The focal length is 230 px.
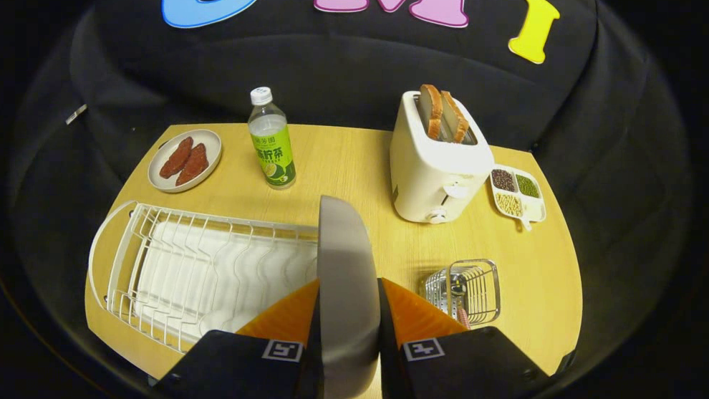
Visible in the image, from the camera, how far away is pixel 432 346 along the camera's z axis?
0.065 metres

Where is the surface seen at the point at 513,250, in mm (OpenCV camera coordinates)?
(304, 116, 365)

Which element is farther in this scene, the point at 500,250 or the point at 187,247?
the point at 500,250

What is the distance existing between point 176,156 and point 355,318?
545 millimetres

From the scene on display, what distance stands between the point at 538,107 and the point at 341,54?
660 mm

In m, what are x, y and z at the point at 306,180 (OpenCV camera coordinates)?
(-0.091, -0.040, 0.443)

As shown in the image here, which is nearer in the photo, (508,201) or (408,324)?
(408,324)

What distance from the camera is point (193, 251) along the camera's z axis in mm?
314

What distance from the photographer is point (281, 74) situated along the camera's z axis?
17.84 inches

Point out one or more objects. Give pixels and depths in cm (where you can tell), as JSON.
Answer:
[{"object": "green-labelled bottle", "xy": [270, 139], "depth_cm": 31.2}, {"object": "white wire dish rack", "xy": [204, 271]}, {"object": "white toaster", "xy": [437, 164], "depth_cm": 27.5}, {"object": "grey plate", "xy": [347, 279]}, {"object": "small wire basket", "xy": [465, 289]}, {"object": "wooden table", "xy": [354, 164], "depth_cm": 47.9}]

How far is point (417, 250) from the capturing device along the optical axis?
0.366 metres

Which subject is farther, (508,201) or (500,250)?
(508,201)

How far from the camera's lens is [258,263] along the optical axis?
0.320 meters

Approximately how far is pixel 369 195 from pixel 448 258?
191 mm

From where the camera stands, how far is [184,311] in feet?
0.820

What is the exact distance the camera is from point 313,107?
54.4 centimetres

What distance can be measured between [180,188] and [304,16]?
47.4 centimetres

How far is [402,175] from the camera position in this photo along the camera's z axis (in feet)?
1.159
